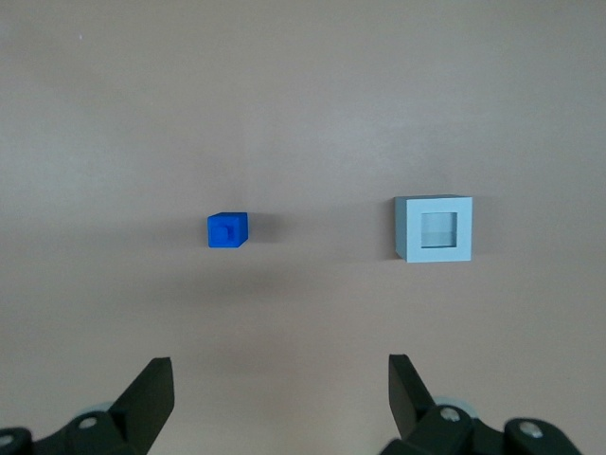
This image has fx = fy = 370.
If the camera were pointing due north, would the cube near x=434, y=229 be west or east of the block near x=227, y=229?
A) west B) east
B
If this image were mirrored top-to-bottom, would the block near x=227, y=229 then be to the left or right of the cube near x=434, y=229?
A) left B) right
A
